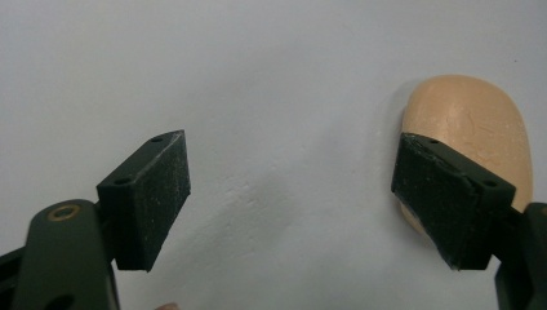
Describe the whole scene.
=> Two black gripper fingers reach in from the lower left and lower right over a plain, whitish-grey surface. A rounded, tan object with faint marks on it sits on the right, partly hidden by the finger there. A sliver of something tan or pinkish also shows at the bottom edge, but too little of it is visible to tell what it is.
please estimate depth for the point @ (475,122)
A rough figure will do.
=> 5 inches.
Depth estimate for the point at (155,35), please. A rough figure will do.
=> 7 inches.
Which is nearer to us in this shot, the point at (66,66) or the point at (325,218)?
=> The point at (325,218).
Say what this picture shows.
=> A black two-fingered gripper is open above a pale surface, with a smooth, rounded tan object partly behind its right finger.
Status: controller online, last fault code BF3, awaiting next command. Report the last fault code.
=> BF3
